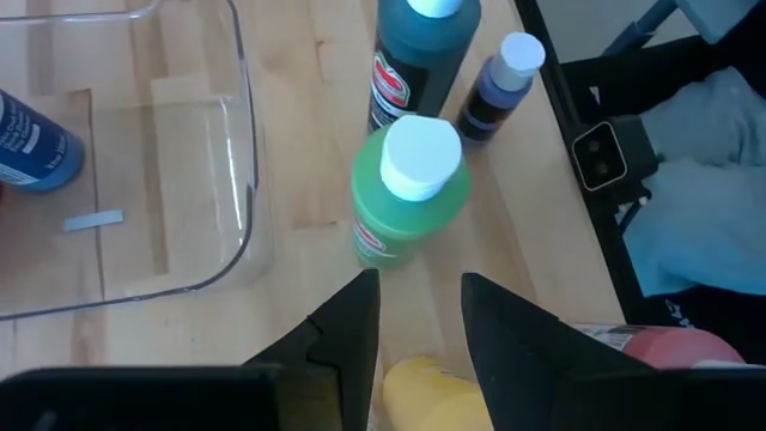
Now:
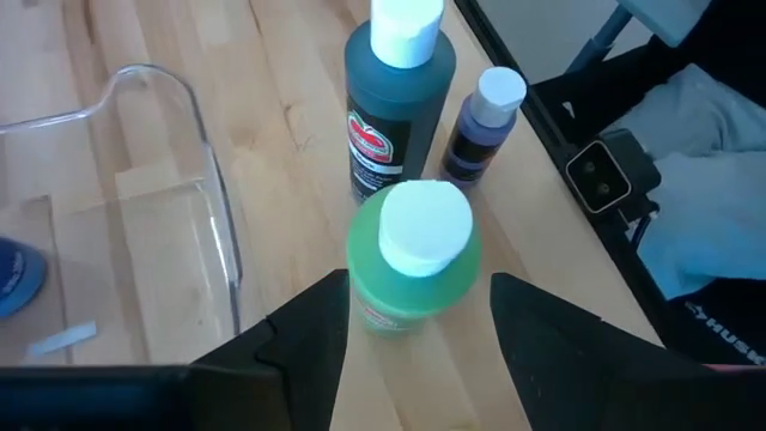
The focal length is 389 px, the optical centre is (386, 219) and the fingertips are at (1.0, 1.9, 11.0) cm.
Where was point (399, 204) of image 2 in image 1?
[402, 133]
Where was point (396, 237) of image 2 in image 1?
[396, 161]
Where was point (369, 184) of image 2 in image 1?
[382, 125]
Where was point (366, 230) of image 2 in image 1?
[371, 156]
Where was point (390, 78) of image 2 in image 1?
[417, 25]
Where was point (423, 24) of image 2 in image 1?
out of view
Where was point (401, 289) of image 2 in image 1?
[394, 210]
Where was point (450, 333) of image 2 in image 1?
[433, 268]
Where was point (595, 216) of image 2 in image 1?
[590, 193]
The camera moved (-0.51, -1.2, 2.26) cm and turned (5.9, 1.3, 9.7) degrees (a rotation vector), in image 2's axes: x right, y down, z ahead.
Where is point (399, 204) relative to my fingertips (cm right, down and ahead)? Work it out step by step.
Same point in image 1: (402, 133)
Lens distortion: small
With the camera's turn undone = (402, 133) rotated by (-5.9, -1.3, -9.7) degrees = (382, 173)
Disparity in y = 173 − 204 = -31 px
Pixels from centre = 173 − 219 = -46 px
Depth = (focal length × move down − pixels from centre × move ahead) ÷ disparity = (389 × (-1.2) − (-46) × 2.26) ÷ (-31) = (-466.8 − (-103.96)) ÷ (-31) = -362.84 ÷ (-31) = 11.7 cm
Right of the camera = (x − centre x) × depth ÷ focal length = (399 − 386) × 11.7 ÷ 389 = 0.4 cm
Down from the camera = (y − centre y) × depth ÷ focal length = (204 − 219) × 11.7 ÷ 389 = -0.5 cm
From the fingertips = (right, down, depth) − fingertips = (0.4, -0.5, 11.7) − (1.0, 1.9, 11.0) = (-0.6, -2.4, 0.7) cm
Is that point where the fingertips would close? no
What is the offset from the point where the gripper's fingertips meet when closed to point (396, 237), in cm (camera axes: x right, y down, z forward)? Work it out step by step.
Same point in image 1: (396, 161)
Lens distortion: small
With the camera's turn undone = (396, 161) rotated by (-5.9, -1.3, -9.7) degrees = (381, 201)
Disparity in y = 201 − 237 = -36 px
Pixels from centre = 201 − 219 = -18 px
Depth = (focal length × move down − pixels from centre × move ahead) ÷ disparity = (389 × (-1.2) − (-18) × 2.26) ÷ (-36) = (-466.8 − (-40.68)) ÷ (-36) = -426.12 ÷ (-36) = 11.8 cm
Right of the camera = (x − centre x) × depth ÷ focal length = (396 − 386) × 11.8 ÷ 389 = 0.3 cm
Down from the camera = (y − centre y) × depth ÷ focal length = (237 − 219) × 11.8 ÷ 389 = 0.5 cm
From the fingertips = (right, down, depth) − fingertips = (0.3, 0.5, 11.8) − (1.0, 1.9, 11.0) = (-0.7, -1.4, 0.8) cm
Is that point where the fingertips would close? maybe
